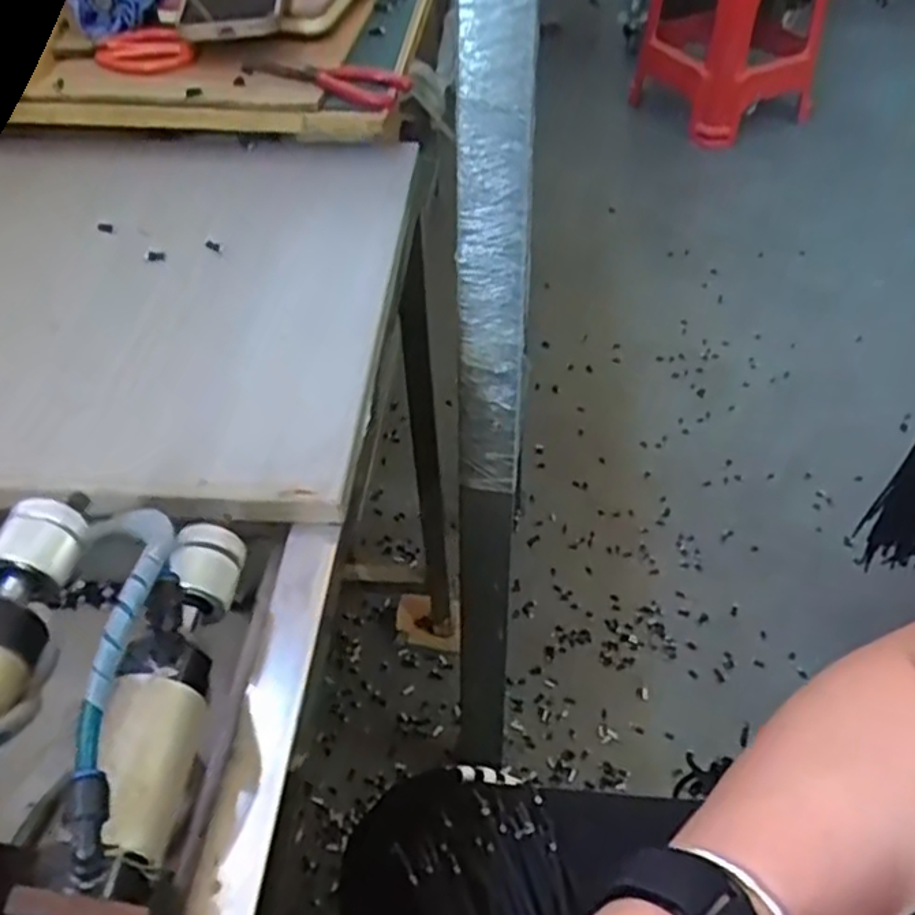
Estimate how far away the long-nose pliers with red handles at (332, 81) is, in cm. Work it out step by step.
Endpoints: (243, 65), (401, 95)
True span ≈ 11.8 cm
Apparent span = √((401 - 243)² + (95 - 65)²) = 161 px
Focal length ≈ 840 px
Distance from the camera = focal length × true span / apparent span = 840 × 11.8 / 161 = 61.6 cm
